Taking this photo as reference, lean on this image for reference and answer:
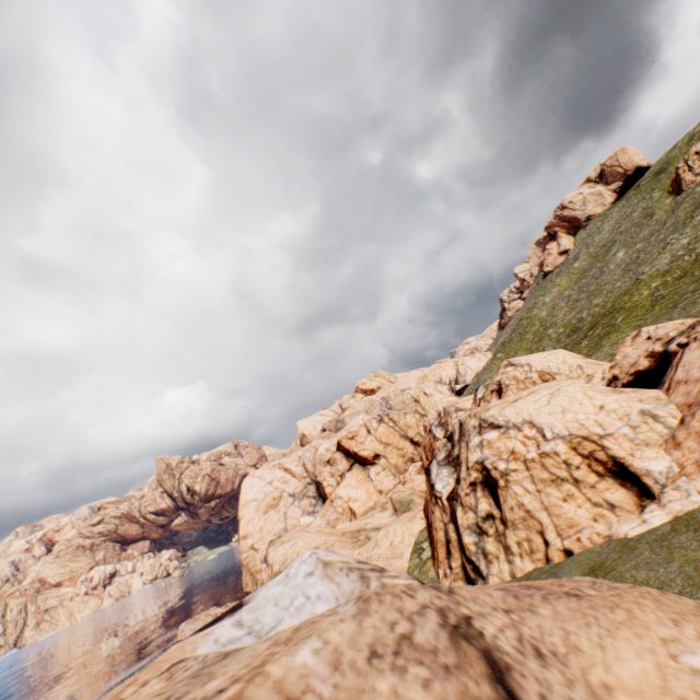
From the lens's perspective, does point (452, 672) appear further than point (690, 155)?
No

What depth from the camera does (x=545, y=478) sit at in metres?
13.9

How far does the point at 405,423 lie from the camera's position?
69000mm

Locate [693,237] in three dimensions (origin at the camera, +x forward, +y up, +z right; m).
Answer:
(42.97, 13.76, 42.23)

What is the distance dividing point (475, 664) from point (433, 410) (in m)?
73.3

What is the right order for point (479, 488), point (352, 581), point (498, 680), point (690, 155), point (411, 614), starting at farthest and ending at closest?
point (690, 155), point (479, 488), point (352, 581), point (411, 614), point (498, 680)

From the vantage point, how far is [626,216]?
7750 centimetres

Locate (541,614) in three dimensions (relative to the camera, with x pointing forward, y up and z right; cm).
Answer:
(514, -388, 282)

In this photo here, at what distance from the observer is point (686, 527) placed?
9.70 metres

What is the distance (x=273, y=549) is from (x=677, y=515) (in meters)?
30.5

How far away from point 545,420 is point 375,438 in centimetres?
5486

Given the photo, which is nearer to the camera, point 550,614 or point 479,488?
point 550,614

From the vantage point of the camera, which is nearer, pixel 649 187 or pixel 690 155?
pixel 690 155

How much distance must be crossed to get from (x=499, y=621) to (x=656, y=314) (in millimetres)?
40434

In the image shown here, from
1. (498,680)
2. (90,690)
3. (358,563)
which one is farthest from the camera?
(90,690)

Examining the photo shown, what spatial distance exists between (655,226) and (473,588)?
7899 centimetres

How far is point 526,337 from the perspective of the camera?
72.7 metres

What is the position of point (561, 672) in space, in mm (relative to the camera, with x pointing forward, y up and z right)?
(4199, -3865, 2539)

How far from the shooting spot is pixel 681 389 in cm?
1310

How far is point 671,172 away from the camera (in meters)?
74.2

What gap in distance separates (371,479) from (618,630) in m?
64.3

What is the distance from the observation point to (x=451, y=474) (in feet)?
67.3

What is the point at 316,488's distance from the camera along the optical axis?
244 ft
